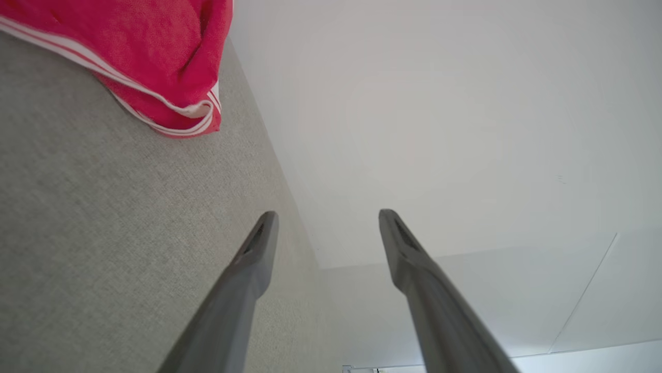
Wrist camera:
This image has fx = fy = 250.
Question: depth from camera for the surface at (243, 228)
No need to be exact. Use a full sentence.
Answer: From the viewpoint of this photo, the surface at (243, 228) is 273 millimetres away.

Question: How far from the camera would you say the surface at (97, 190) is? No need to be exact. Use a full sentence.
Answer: The surface at (97, 190) is at a depth of 140 millimetres.

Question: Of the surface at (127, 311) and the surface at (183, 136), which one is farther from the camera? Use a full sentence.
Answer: For the surface at (183, 136) versus the surface at (127, 311), the deeper object is the surface at (183, 136).

